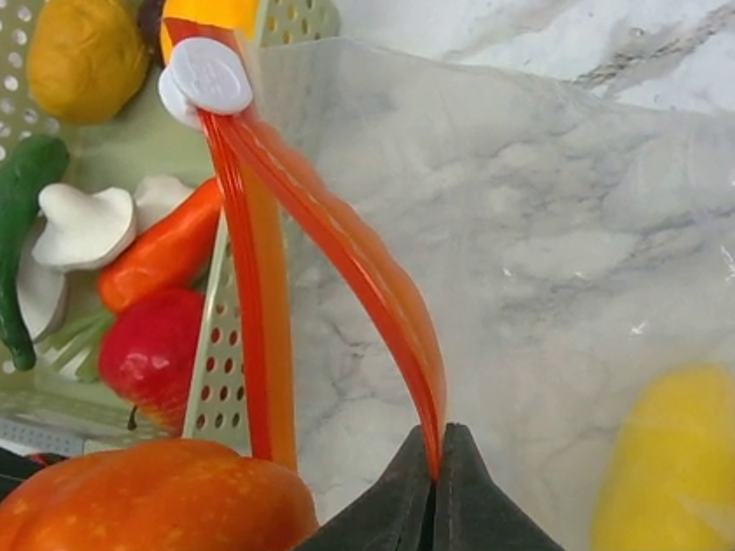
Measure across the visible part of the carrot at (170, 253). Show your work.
Actual span ≈ 3.8 cm
Endpoints: (149, 228), (192, 280)
Span in the image = √((192 - 149)² + (280 - 228)²) = 67 px
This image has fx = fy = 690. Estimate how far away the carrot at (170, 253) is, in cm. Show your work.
Depth = focal length · actual span / span in the image = 690 · 3.8 / 67 = 39.1 cm
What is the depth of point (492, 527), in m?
0.09
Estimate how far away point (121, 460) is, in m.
0.12
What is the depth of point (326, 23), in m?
0.41
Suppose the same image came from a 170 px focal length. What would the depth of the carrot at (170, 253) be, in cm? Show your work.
Depth = focal length · actual span / span in the image = 170 · 3.8 / 67 = 9.6 cm
